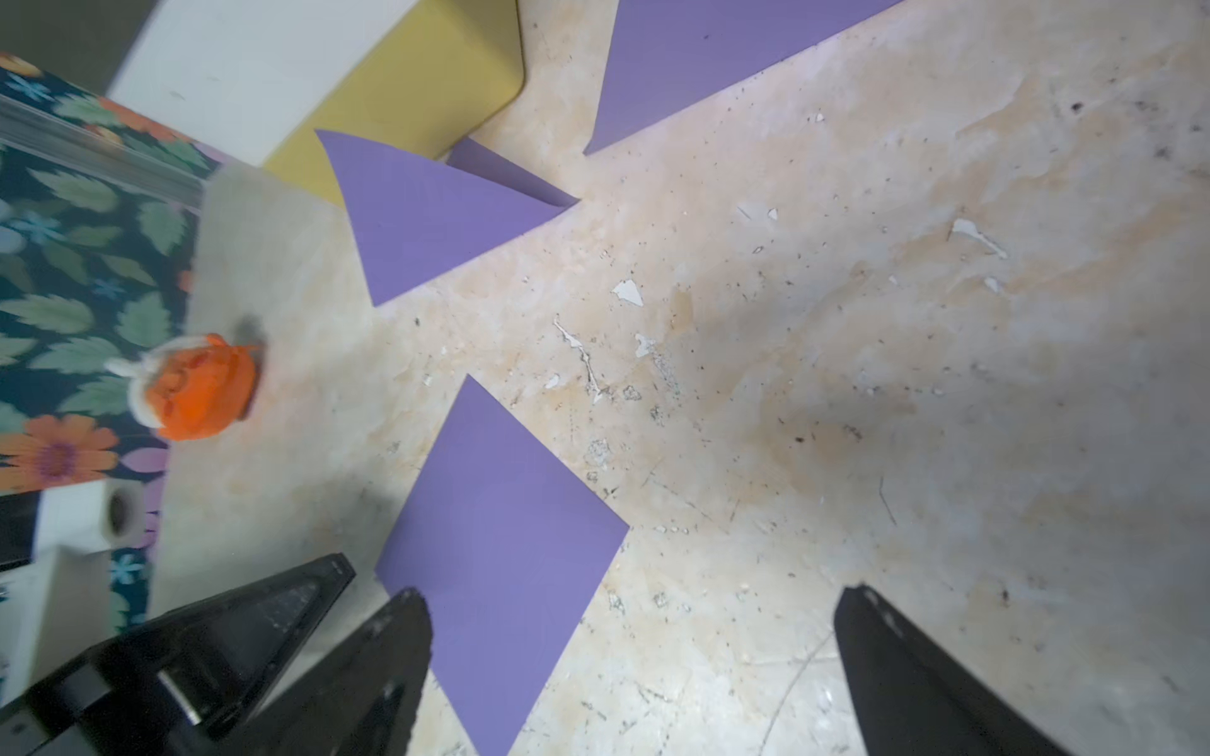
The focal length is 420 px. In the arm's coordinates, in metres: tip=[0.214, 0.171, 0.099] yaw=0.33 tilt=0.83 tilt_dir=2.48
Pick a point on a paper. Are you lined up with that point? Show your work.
Paper: pixel (506, 539)
Spot straight below the gripper: (744, 544)
Error right in the image ≈ -0.132 m
Error up in the image ≈ -0.010 m
Image right, in the arm's axes = (cos(yaw), sin(yaw)) = (cos(0.33), sin(0.33)) = (0.946, 0.324)
Image up, in the arm's axes = (-sin(yaw), cos(yaw)) = (-0.324, 0.946)
Move = error right · image right + error up · image up = -0.132 · (0.946, 0.324) + (-0.010) · (-0.324, 0.946) = (-0.122, -0.052) m
Target = tip + move = (0.214, 0.171) + (-0.122, -0.052) = (0.092, 0.119) m
Length of the move = √((-0.122)² + (-0.052)²) = 0.133 m
Lined up (within 0.02 m)? 0.133 ≥ 0.02, so no
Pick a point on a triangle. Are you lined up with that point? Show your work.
Triangle: pixel (687, 48)
Spot straight below the gripper: (744, 544)
Error right in the image ≈ -0.011 m
Error up in the image ≈ 0.212 m
Image right, in the arm's axes = (cos(yaw), sin(yaw)) = (cos(0.33), sin(0.33)) = (0.946, 0.324)
Image up, in the arm's axes = (-sin(yaw), cos(yaw)) = (-0.324, 0.946)
Move = error right · image right + error up · image up = -0.011 · (0.946, 0.324) + 0.212 · (-0.324, 0.946) = (-0.079, 0.197) m
Target = tip + move = (0.214, 0.171) + (-0.079, 0.197) = (0.135, 0.368) m
Length of the move = √((-0.079)² + 0.197²) = 0.212 m
Lined up (within 0.02 m)? 0.212 ≥ 0.02, so no
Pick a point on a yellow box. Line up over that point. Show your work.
Yellow box: pixel (443, 72)
Spot straight below the gripper: (744, 544)
Error right in the image ≈ -0.165 m
Error up in the image ≈ 0.256 m
Image right, in the arm's axes = (cos(yaw), sin(yaw)) = (cos(0.33), sin(0.33)) = (0.946, 0.324)
Image up, in the arm's axes = (-sin(yaw), cos(yaw)) = (-0.324, 0.946)
Move = error right · image right + error up · image up = -0.165 · (0.946, 0.324) + 0.256 · (-0.324, 0.946) = (-0.239, 0.189) m
Target = tip + move = (0.214, 0.171) + (-0.239, 0.189) = (-0.025, 0.360) m
Length of the move = √((-0.239)² + 0.189²) = 0.305 m
Lined up before the move (within 0.02 m)? 0.305 ≥ 0.02, so no
